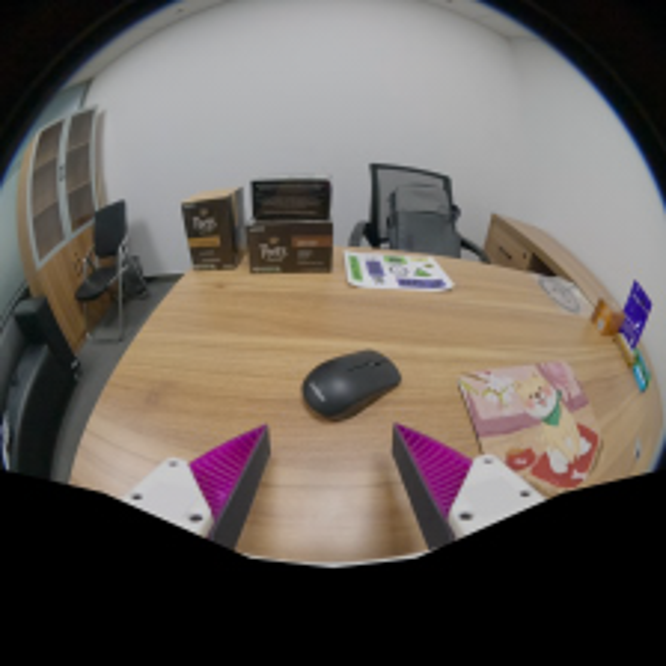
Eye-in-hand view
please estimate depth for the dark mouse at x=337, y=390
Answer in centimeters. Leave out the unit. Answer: 23.9
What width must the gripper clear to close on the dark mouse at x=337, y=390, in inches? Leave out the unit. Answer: 2.2
